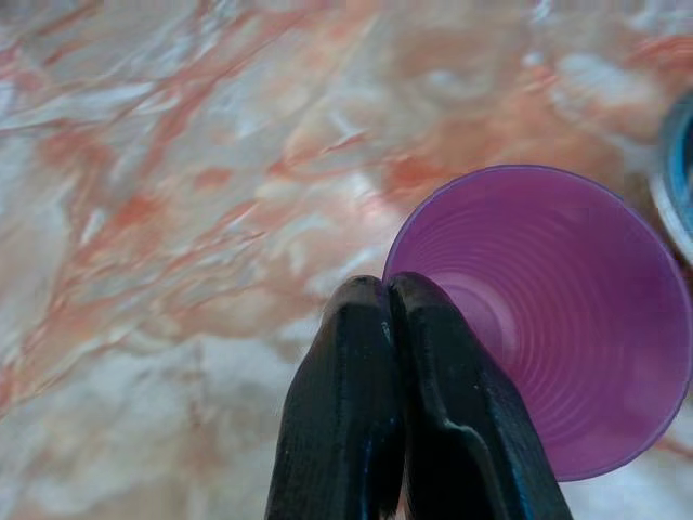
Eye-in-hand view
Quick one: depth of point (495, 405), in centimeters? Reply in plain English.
Point (495, 405) sits 6.0 centimeters from the camera.
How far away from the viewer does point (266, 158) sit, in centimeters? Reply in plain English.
Point (266, 158) appears at a camera distance of 28.1 centimeters.
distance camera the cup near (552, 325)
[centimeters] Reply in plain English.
Looking through the camera, the cup near (552, 325) is about 15.2 centimeters away.
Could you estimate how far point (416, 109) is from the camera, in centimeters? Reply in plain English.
Seen from the camera, point (416, 109) lies at a depth of 27.5 centimeters.
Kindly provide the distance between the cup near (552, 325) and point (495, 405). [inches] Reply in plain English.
The cup near (552, 325) and point (495, 405) are 4.2 inches apart.
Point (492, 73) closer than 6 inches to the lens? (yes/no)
No.
